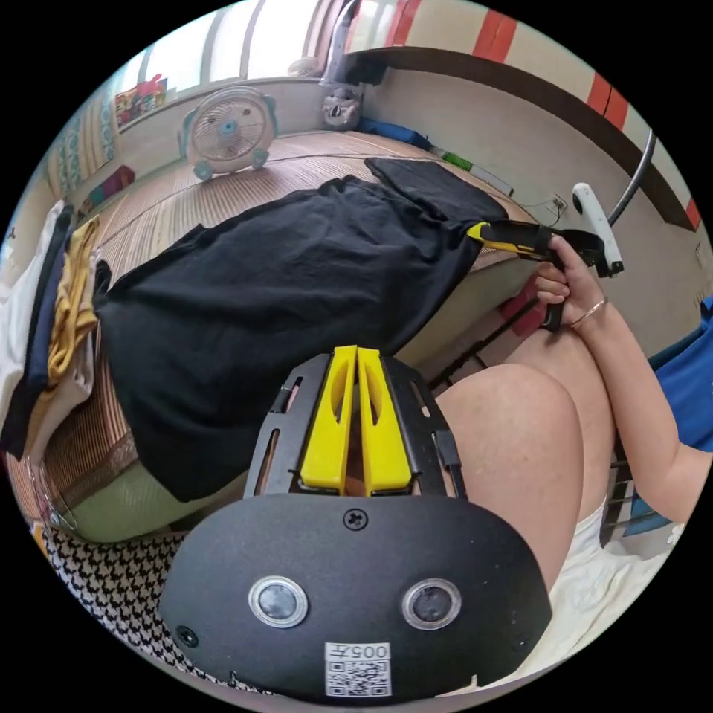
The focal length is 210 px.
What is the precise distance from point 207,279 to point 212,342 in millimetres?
107

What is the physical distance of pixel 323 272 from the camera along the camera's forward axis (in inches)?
10.77

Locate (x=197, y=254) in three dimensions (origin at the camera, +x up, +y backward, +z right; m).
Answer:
(0.169, -0.262, -0.262)

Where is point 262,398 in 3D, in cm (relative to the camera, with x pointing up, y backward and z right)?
(-4.5, -21.1, -10.2)

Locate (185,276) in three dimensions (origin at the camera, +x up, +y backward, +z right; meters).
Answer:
(0.120, -0.237, -0.255)

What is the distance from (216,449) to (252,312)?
16.4 cm

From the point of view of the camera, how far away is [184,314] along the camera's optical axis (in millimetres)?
219

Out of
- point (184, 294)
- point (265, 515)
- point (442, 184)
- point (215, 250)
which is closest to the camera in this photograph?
point (265, 515)

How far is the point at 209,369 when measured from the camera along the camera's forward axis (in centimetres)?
20.2

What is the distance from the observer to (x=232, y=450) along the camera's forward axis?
192 mm

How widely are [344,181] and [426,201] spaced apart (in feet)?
0.643

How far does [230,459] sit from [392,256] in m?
0.345

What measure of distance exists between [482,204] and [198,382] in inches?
28.94

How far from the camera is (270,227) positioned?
303mm

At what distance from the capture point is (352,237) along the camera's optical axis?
0.311 metres

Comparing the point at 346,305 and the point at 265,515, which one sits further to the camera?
the point at 346,305

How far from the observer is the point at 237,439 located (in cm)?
19.6

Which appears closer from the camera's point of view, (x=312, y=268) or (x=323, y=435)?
(x=323, y=435)

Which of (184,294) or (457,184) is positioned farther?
(457,184)

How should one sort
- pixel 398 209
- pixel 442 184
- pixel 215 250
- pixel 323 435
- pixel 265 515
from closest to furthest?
pixel 265 515 → pixel 323 435 → pixel 215 250 → pixel 398 209 → pixel 442 184

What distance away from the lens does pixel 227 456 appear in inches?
7.40

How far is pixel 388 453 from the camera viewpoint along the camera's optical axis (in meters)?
0.070

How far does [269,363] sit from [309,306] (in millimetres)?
85
